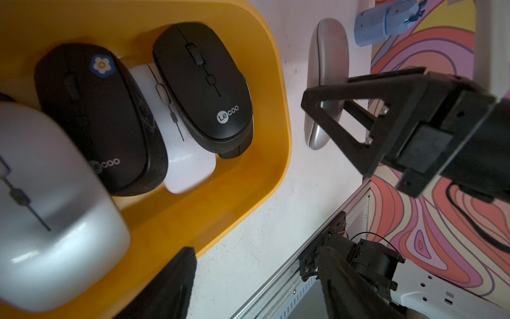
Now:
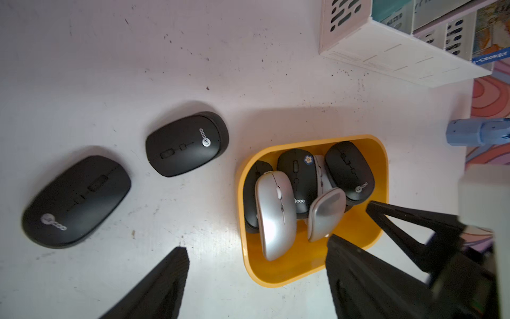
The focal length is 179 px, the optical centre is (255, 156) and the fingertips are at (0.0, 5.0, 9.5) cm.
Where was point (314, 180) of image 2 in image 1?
[131, 112]
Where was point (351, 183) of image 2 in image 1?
[211, 106]
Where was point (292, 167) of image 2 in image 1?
[64, 91]
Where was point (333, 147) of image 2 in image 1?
[166, 34]
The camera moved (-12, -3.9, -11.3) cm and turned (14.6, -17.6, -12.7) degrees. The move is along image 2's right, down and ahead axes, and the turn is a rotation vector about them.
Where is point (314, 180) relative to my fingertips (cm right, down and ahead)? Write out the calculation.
Same point in image 1: (131, 112)
Lens distortion: small
Corrected for the turn = (131, 112) rotated by (-14.6, 17.6, 12.7) degrees = (208, 145)
Parallax in x = 208 - 314 = -106 px
Pixels from centre = 208 - 255 = -47 px
Depth = (focal length * move right - pixels from centre * move ahead) / parallax = (179 * (-12) - (-47) * (-11.3)) / (-106) = (-2148 - 531.1) / (-106) = -2679.1 / (-106) = 25.3 cm
Right of the camera ≈ 8.3 cm
Down from the camera ≈ 3.1 cm
From the fingertips = (right, down, depth) - fingertips = (8.3, 3.1, 25.3) - (0.0, 5.0, 9.5) = (8.3, -1.9, 15.8) cm
Between the fingers? no
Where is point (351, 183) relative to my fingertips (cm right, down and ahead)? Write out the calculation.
Same point in image 1: (211, 106)
Lens distortion: small
Corrected for the turn = (211, 106) rotated by (-14.6, 17.6, 12.7) degrees = (274, 151)
Parallax in x = 274 - 351 = -77 px
Pixels from centre = 274 - 255 = 19 px
Depth = (focal length * move right - pixels from centre * move ahead) / parallax = (179 * (-12) - 19 * (-11.3)) / (-77) = (-2148 - (-214.7)) / (-77) = -1933.3 / (-77) = 25.1 cm
Right of the camera ≈ 13.5 cm
Down from the camera ≈ 3.4 cm
From the fingertips = (right, down, depth) - fingertips = (13.5, 3.4, 25.1) - (0.0, 5.0, 9.5) = (13.5, -1.6, 15.6) cm
Between the fingers? no
